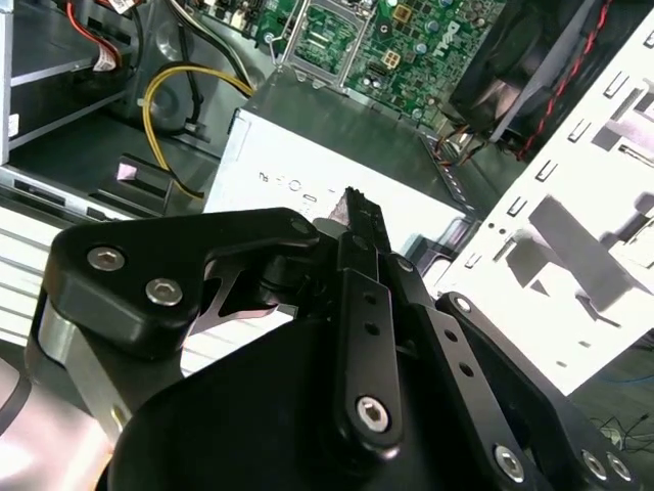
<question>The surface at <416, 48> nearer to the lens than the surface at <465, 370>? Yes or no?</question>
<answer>No</answer>
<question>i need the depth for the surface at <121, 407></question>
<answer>6.8 centimeters</answer>
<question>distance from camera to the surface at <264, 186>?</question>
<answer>22.1 centimeters</answer>
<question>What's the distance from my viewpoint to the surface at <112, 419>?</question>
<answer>7.1 centimeters</answer>
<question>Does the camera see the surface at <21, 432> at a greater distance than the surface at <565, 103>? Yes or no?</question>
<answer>Yes</answer>
